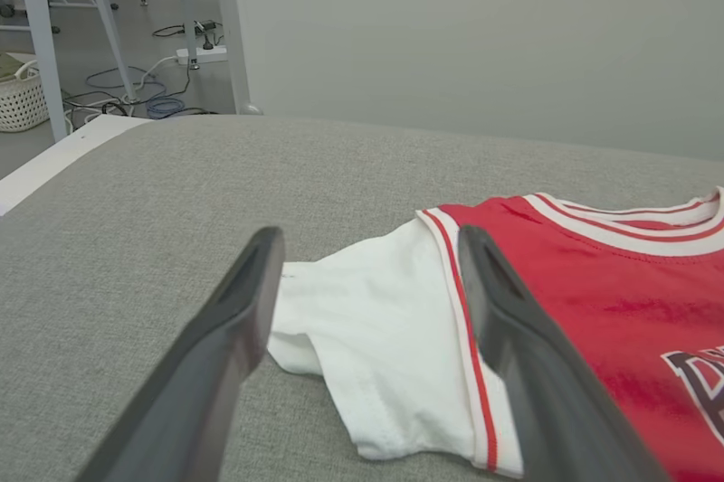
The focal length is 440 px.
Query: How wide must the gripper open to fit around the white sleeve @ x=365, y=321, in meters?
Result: Roughly 0.085 meters.
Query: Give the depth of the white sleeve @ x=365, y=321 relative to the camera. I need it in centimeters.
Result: Roughly 22.9 centimeters.
